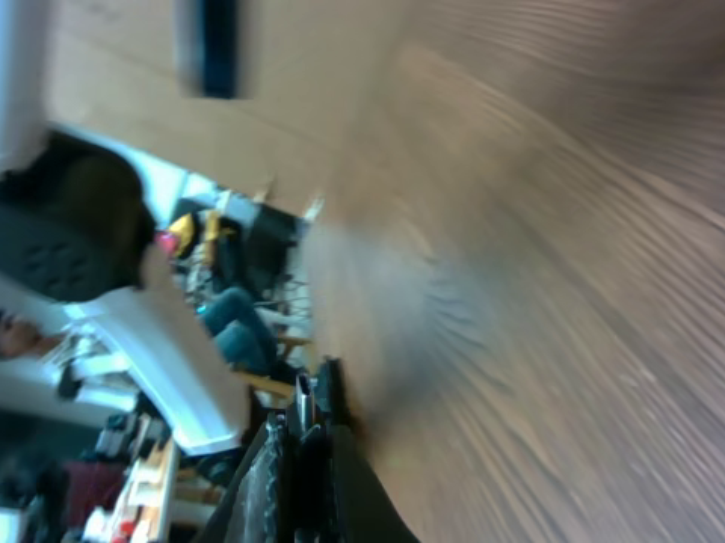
Q: For this image, determine the depth of the point at [549, 186]. A rough figure will do.
A: Close to 40 centimeters.
Q: Find the distance between the point at [172, 91] and the camera. A rough figure will do.
A: 87 centimeters from the camera.
Q: what is distance of the point at [535, 106] to the camera
A rough figure will do.
A: Roughly 44 centimeters.
Q: Depth estimate for the point at [675, 80], please. A rough figure will do.
A: The camera is 32 centimeters from the point at [675, 80].
Q: What is the distance between the camera and the point at [701, 519]? A rough figure will do.
A: Somewhere near 23 centimeters.
